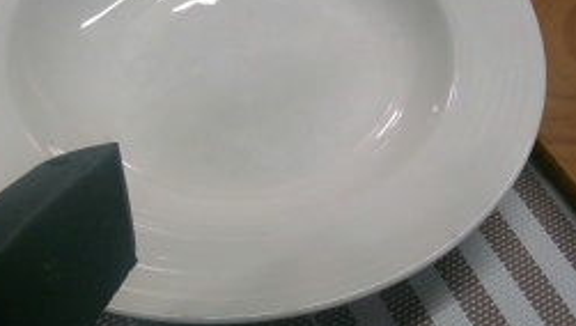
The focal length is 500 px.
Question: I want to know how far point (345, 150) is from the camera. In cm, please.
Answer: Measured from the camera, point (345, 150) is 18.0 cm away.

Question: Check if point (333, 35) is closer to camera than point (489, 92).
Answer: nope

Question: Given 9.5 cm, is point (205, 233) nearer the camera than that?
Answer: nope

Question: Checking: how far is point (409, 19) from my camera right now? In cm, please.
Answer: Point (409, 19) appears at a camera distance of 20.3 cm.

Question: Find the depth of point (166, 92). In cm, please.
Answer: Point (166, 92) appears at a camera distance of 19.3 cm.

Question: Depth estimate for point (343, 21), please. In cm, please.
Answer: Point (343, 21) has a depth from the camera of 21.2 cm.

